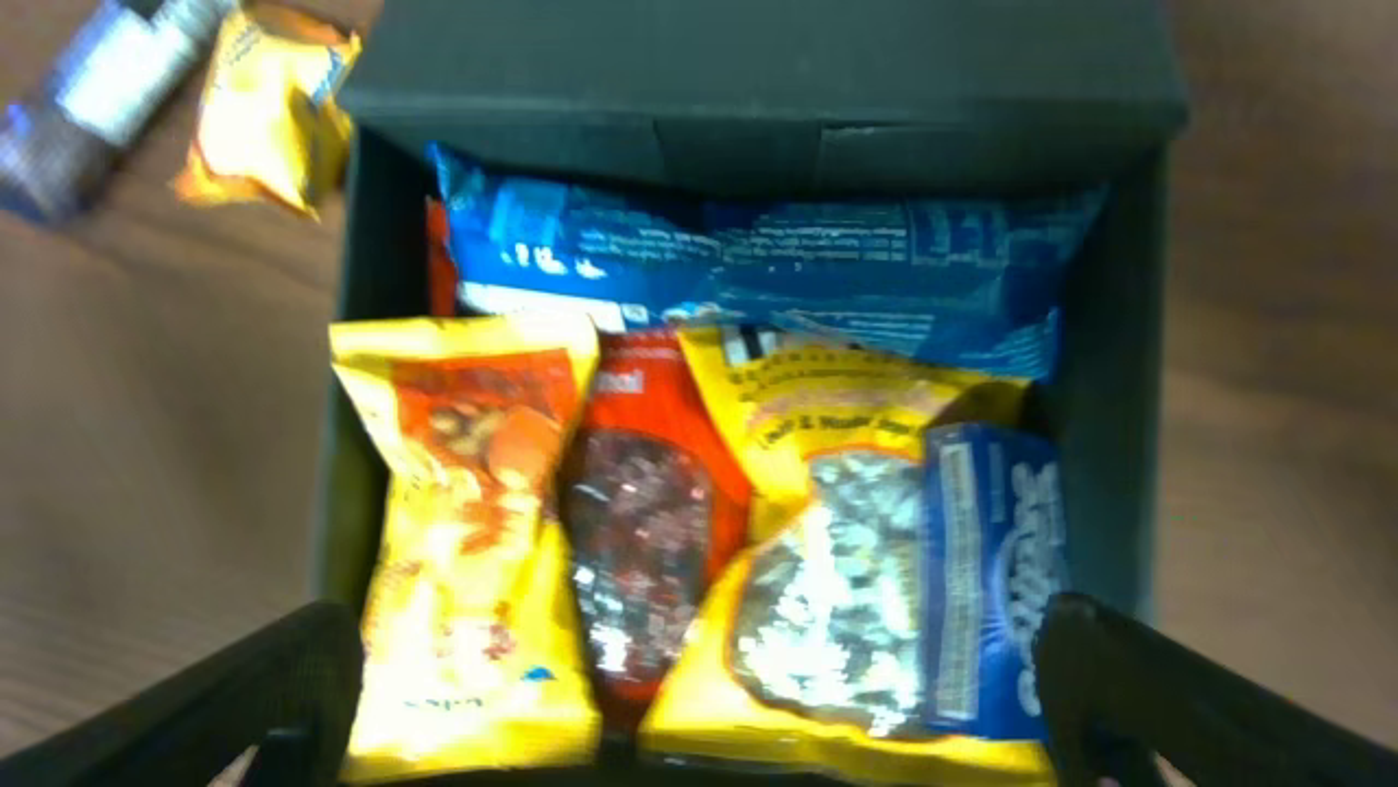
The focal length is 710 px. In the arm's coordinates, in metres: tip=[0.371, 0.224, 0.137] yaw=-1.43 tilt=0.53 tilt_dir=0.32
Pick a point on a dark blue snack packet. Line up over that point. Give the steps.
Dark blue snack packet: pixel (914, 276)
Where the gripper would land: (733, 549)
Offset right in the picture ≈ 0.045 m
Offset up in the picture ≈ 0.071 m
Picture right, in the arm's axes = (cos(yaw), sin(yaw)) = (cos(-1.43), sin(-1.43)) = (0.140, -0.990)
Picture up, in the arm's axes = (-sin(yaw), cos(yaw)) = (0.990, 0.140)
Move = offset right × picture right + offset up × picture up = 0.045 × (0.140, -0.990) + 0.071 × (0.990, 0.140) = (0.077, -0.035) m
Target = tip + move = (0.371, 0.224) + (0.077, -0.035) = (0.448, 0.189) m
Length of the move = √(0.077² + (-0.035)²) = 0.085 m
Lined up before moving (within 0.02 m)? 0.085 ≥ 0.02, so no
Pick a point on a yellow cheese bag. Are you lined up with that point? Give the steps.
Yellow cheese bag: pixel (464, 385)
Where the gripper would land: (733, 549)
Offset right in the picture ≈ -0.066 m
Offset up in the picture ≈ 0.044 m
Picture right, in the arm's axes = (cos(yaw), sin(yaw)) = (cos(-1.43), sin(-1.43)) = (0.140, -0.990)
Picture up, in the arm's axes = (-sin(yaw), cos(yaw)) = (0.990, 0.140)
Move = offset right × picture right + offset up × picture up = -0.066 × (0.140, -0.990) + 0.044 × (0.990, 0.140) = (0.034, 0.072) m
Target = tip + move = (0.371, 0.224) + (0.034, 0.072) = (0.405, 0.296) m
Length of the move = √(0.034² + 0.072²) = 0.080 m
Lined up (within 0.02 m)? 0.080 ≥ 0.02, so no
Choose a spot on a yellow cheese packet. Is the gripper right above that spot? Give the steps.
Yellow cheese packet: pixel (269, 149)
Where the gripper would land: (733, 549)
Offset right in the picture ≈ -0.157 m
Offset up in the picture ≈ 0.127 m
Picture right, in the arm's axes = (cos(yaw), sin(yaw)) = (cos(-1.43), sin(-1.43)) = (0.140, -0.990)
Picture up, in the arm's axes = (-sin(yaw), cos(yaw)) = (0.990, 0.140)
Move = offset right × picture right + offset up × picture up = -0.157 × (0.140, -0.990) + 0.127 × (0.990, 0.140) = (0.104, 0.173) m
Target = tip + move = (0.371, 0.224) + (0.104, 0.173) = (0.475, 0.397) m
Length of the move = √(0.104² + 0.173²) = 0.202 m
Lined up (within 0.02 m)? 0.202 ≥ 0.02, so no
